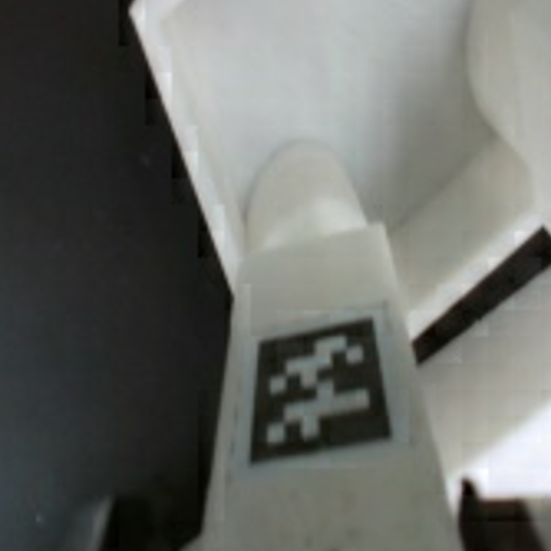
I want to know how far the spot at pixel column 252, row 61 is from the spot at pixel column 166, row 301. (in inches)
1.8 in

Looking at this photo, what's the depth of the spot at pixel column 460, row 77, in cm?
14.3 cm

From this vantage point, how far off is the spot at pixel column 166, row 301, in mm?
151 mm

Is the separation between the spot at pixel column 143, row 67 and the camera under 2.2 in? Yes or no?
No

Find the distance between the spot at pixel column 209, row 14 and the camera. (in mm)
132 mm

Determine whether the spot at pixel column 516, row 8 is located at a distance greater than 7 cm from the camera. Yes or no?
Yes

